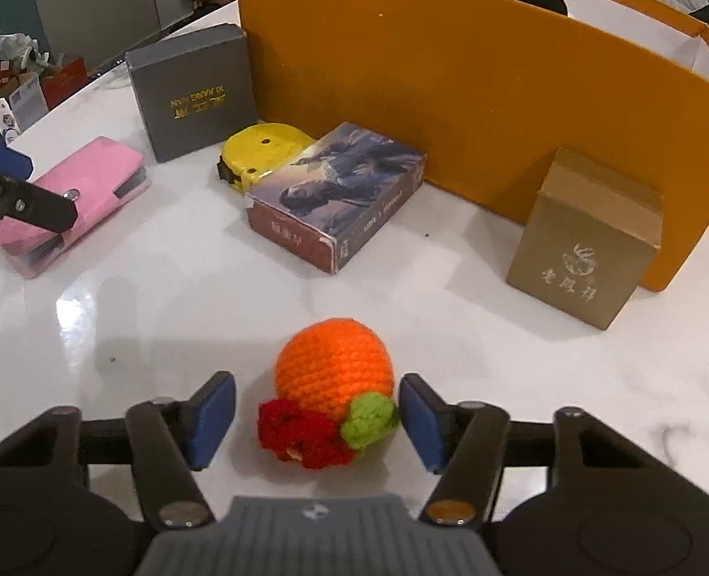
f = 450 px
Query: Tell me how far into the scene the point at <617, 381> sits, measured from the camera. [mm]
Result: 178 mm
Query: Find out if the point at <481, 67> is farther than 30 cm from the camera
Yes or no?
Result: no
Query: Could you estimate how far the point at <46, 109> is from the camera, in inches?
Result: 53.5 in
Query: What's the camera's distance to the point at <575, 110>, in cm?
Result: 17.5 cm
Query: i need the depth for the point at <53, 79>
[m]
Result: 1.415 m
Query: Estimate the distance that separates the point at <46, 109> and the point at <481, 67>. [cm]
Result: 179.7 cm
